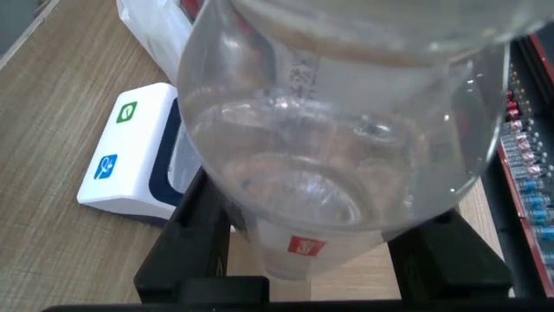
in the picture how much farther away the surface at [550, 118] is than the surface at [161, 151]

By about 42.6in.

